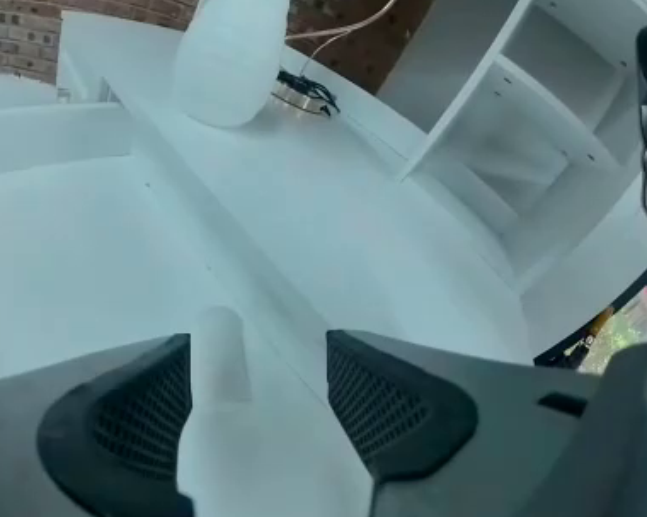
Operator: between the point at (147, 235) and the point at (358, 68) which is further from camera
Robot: point at (358, 68)
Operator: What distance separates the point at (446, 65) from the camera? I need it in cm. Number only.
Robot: 90.4
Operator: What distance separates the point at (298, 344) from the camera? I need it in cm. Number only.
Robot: 23.3
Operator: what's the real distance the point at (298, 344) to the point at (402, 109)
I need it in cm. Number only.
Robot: 119.4
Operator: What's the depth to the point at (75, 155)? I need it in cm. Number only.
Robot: 21.1
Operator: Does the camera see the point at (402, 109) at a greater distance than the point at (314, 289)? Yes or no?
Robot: Yes.
